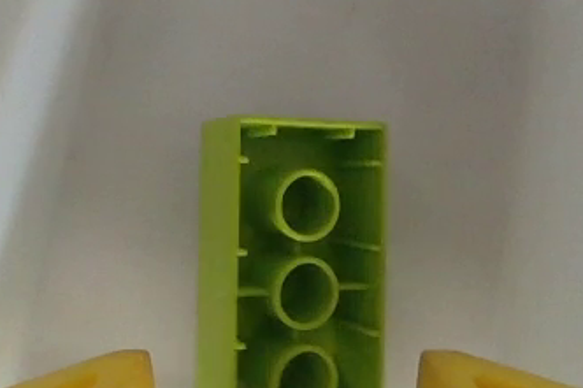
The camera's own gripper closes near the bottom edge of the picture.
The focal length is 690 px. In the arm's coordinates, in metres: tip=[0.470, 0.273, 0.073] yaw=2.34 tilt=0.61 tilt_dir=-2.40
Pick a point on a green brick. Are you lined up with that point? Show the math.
Green brick: pixel (295, 292)
Going straight down, the gripper lands at: (282, 344)
Gap right in the image ≈ 0.002 m
Gap up in the image ≈ 0.009 m
Image right, in the arm's axes = (cos(yaw), sin(yaw)) = (cos(2.34), sin(2.34)) = (-0.696, 0.718)
Image up, in the arm's axes = (-sin(yaw), cos(yaw)) = (-0.718, -0.696)
Move = gap right × image right + gap up × image up = 0.002 × (-0.696, 0.718) + 0.009 × (-0.718, -0.696) = (-0.008, -0.005) m
Goal = tip + move = (0.470, 0.273) + (-0.008, -0.005) = (0.462, 0.268) m
Distance to move = √((-0.008)² + (-0.005)²) = 0.009 m
Lined up (within 0.02 m)? 0.009 < 0.02, so yes
